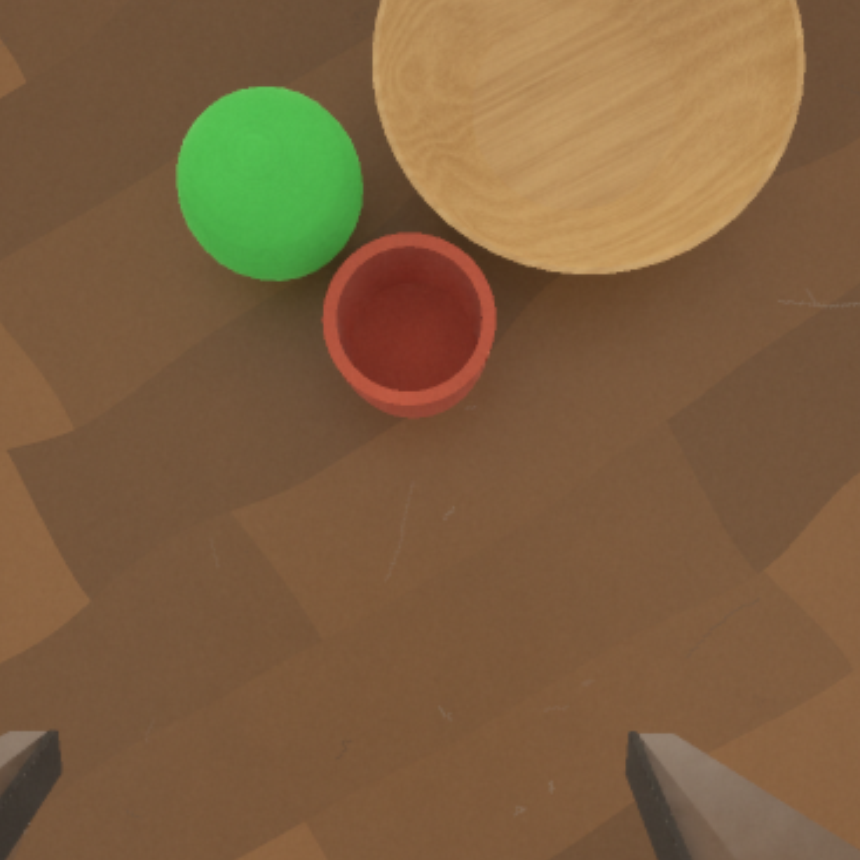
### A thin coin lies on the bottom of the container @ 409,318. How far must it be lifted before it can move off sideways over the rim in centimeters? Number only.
2.6

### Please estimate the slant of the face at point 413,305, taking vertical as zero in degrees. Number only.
90

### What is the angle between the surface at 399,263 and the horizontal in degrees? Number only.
89

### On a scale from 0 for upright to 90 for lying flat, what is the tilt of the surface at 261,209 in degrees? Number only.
56

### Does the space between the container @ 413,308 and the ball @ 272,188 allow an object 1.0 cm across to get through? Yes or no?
no

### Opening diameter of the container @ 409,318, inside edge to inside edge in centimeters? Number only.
3.1

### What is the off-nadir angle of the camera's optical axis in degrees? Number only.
7

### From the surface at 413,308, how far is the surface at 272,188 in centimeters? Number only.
4.7

